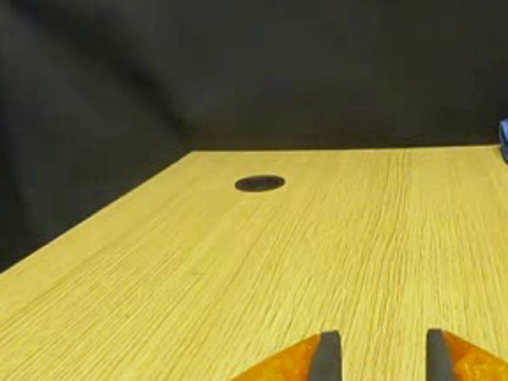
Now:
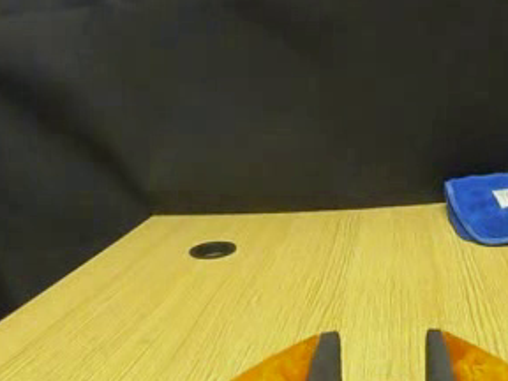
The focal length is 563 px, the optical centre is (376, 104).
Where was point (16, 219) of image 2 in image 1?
[50, 155]
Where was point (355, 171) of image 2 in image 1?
[409, 110]
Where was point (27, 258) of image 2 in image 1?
[59, 196]
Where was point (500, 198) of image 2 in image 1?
out of view
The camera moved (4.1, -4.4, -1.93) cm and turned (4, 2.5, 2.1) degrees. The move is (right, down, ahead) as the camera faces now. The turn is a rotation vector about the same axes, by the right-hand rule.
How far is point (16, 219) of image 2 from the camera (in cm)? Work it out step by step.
Match in image 1: (50, 155)
Lens distortion: too large to triangulate
Depth by eye ≈ 66.9 cm
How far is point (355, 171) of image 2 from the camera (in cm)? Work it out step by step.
Match in image 1: (409, 110)
Lens distortion: too large to triangulate
Depth by eye ≈ 74.0 cm
